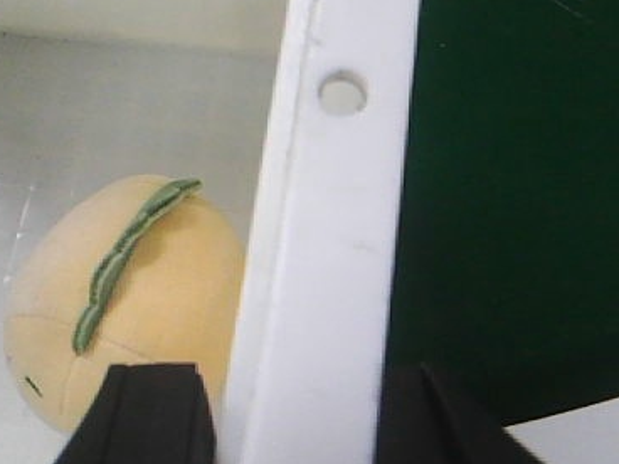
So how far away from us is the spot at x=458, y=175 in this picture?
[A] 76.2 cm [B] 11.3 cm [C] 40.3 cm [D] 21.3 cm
[C] 40.3 cm
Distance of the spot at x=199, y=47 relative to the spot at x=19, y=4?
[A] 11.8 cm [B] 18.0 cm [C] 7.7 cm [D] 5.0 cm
[C] 7.7 cm
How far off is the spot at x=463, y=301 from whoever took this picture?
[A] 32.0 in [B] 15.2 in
[B] 15.2 in
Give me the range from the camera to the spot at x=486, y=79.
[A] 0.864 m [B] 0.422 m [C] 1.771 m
[B] 0.422 m
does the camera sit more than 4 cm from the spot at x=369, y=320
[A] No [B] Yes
[B] Yes
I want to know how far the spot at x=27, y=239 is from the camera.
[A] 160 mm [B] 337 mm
[B] 337 mm
